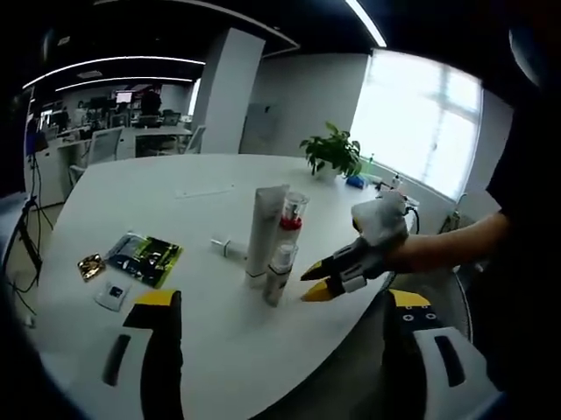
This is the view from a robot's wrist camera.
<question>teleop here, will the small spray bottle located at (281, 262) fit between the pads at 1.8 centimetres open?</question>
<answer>no</answer>
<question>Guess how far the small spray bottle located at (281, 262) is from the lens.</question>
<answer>24.6 centimetres</answer>
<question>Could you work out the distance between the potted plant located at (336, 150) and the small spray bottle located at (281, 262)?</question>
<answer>92.9 centimetres</answer>
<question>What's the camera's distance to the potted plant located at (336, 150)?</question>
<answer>101.7 centimetres</answer>
